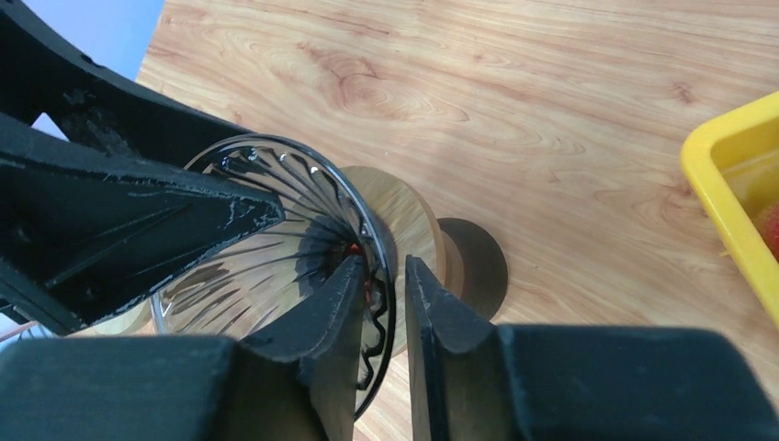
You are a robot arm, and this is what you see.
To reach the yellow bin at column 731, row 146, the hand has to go right.
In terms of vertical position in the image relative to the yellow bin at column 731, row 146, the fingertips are further down.
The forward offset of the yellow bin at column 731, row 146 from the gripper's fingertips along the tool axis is 75 mm.
